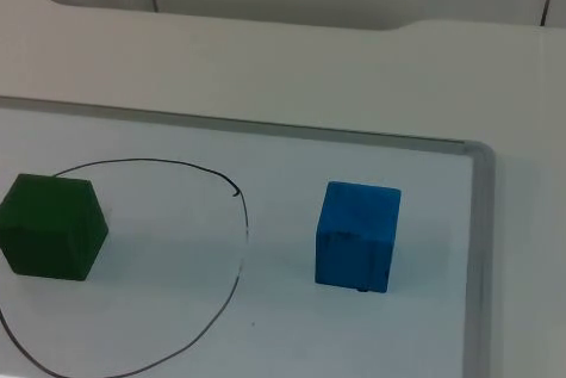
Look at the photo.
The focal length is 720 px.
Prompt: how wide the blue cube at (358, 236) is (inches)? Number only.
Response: 2.0

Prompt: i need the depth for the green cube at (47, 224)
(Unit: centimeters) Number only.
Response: 46.1

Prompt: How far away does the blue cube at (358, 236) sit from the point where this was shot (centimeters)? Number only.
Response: 45.5

